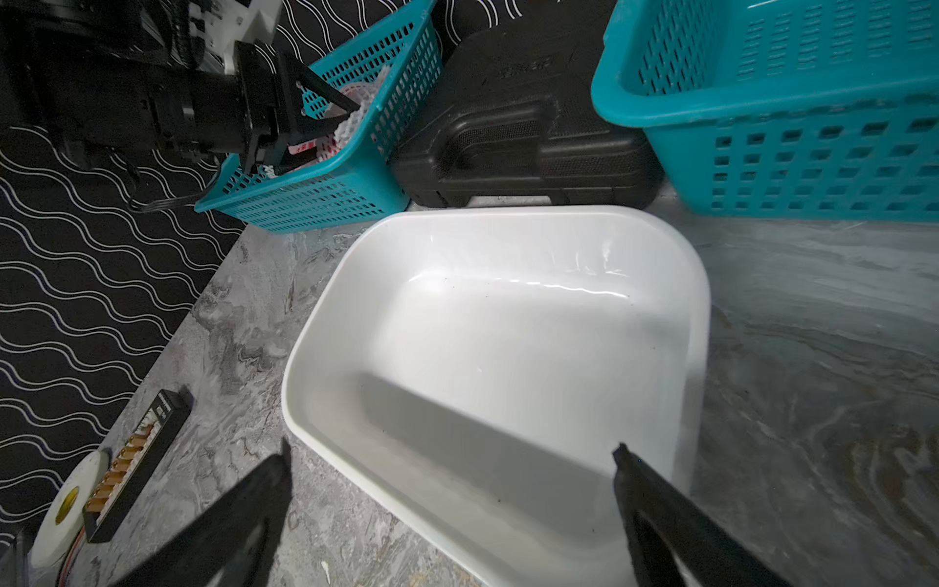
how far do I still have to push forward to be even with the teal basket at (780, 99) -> roughly 60 mm
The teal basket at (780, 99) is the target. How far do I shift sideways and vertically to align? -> right: 106 mm and up: 91 mm
